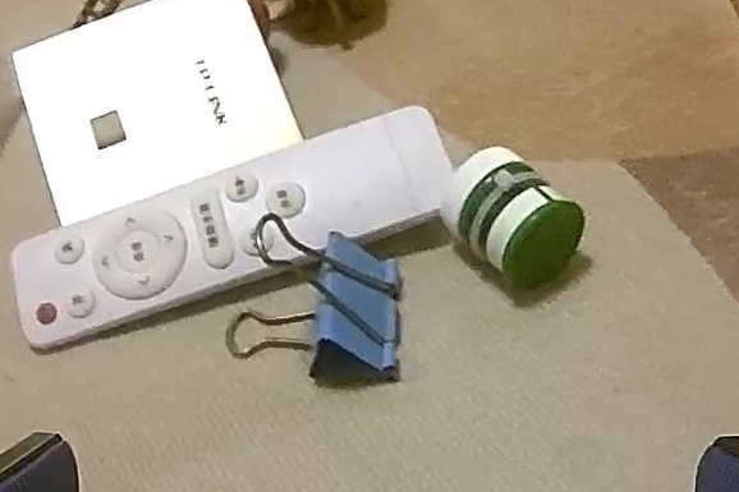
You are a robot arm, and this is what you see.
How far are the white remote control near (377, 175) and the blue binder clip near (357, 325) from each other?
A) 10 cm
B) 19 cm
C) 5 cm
C)
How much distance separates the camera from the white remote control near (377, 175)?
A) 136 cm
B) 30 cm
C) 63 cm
B)
